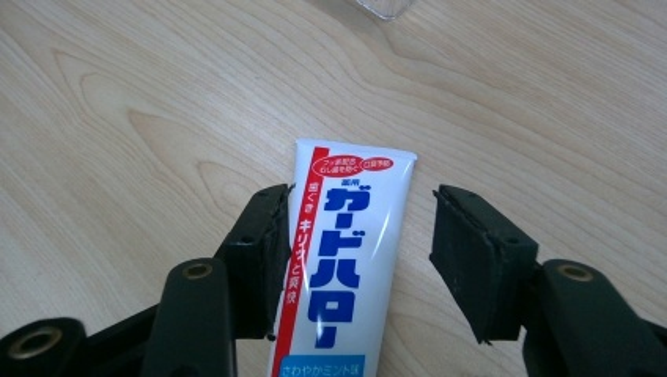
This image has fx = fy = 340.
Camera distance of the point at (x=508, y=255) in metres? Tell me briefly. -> Close to 0.069m.
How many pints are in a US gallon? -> 8 pints
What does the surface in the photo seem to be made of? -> It seems to be light-coloured wood or a wood-grain laminate.
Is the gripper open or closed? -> The gripper is open, with a gap between its two black jaws.
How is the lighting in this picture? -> Fairly even, slightly dim indoor light
